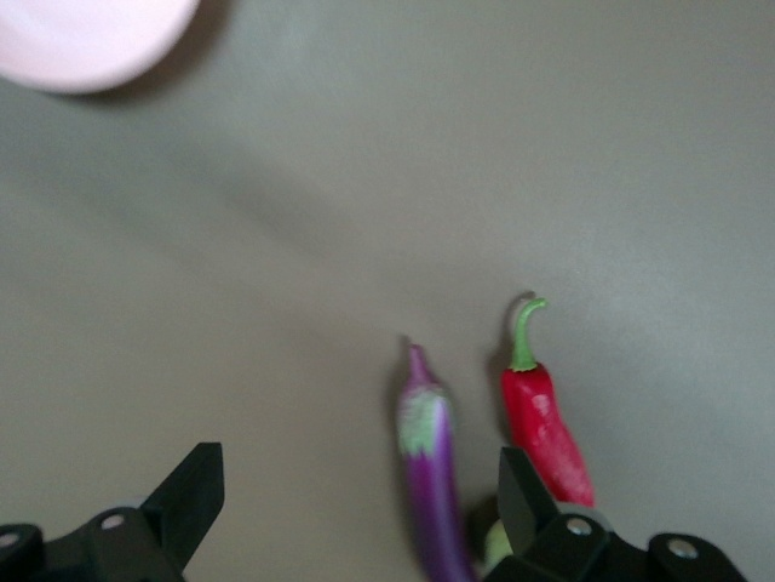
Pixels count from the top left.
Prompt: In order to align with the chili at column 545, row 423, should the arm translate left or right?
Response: right

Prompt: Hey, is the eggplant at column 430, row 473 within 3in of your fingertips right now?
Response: no

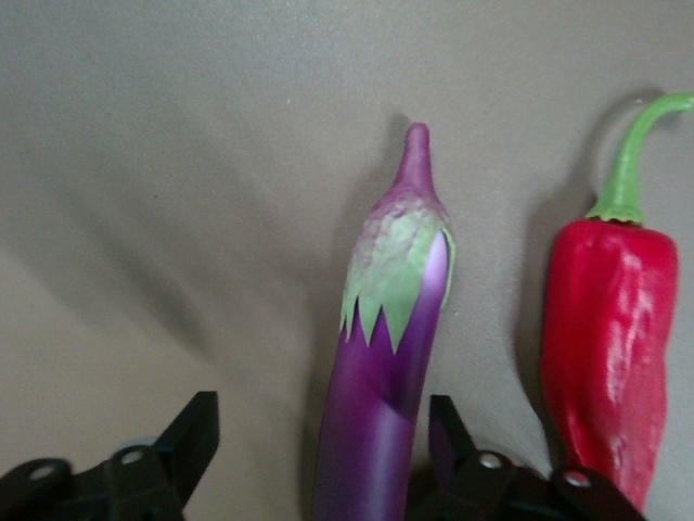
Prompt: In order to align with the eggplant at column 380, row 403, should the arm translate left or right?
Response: right

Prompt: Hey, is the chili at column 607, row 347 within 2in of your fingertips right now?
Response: no

